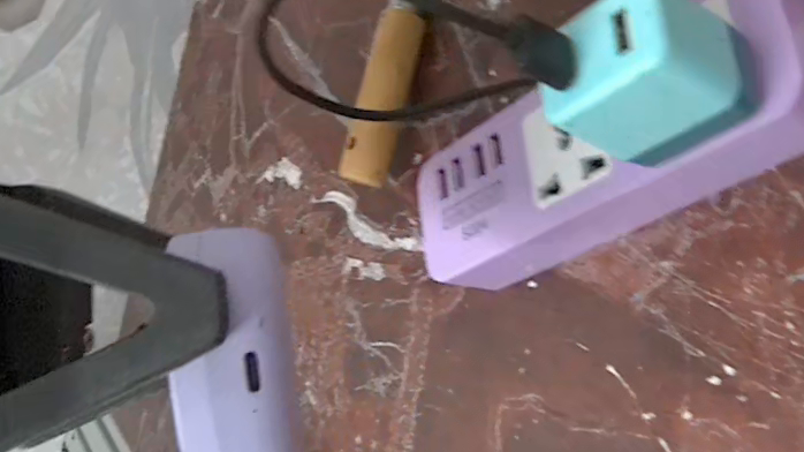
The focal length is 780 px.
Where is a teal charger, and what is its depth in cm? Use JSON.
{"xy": [662, 63], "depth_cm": 18.5}
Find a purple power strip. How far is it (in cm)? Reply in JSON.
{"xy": [524, 198], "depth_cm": 27.5}
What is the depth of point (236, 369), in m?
0.17
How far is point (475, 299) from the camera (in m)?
0.33
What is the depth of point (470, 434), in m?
0.32
